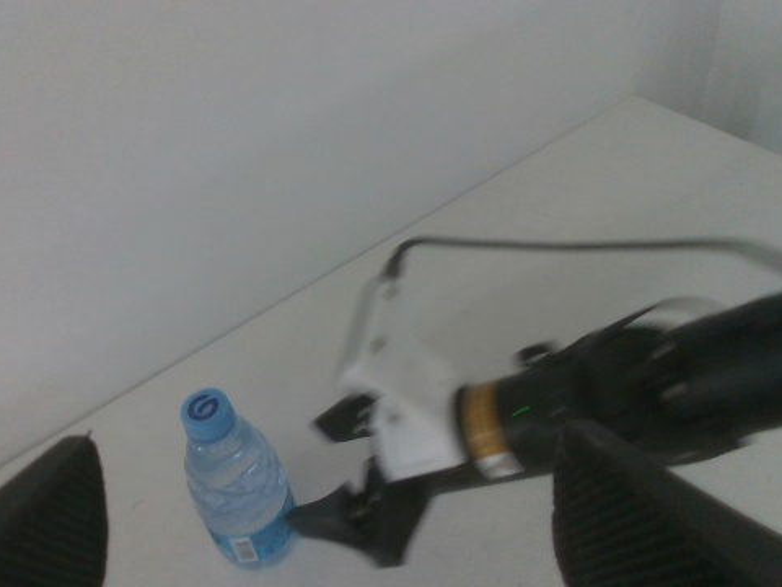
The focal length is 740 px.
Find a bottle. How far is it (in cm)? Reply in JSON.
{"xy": [233, 470], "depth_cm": 47.2}
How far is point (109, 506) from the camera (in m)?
0.623
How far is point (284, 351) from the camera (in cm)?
70.8
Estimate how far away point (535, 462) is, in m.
0.380
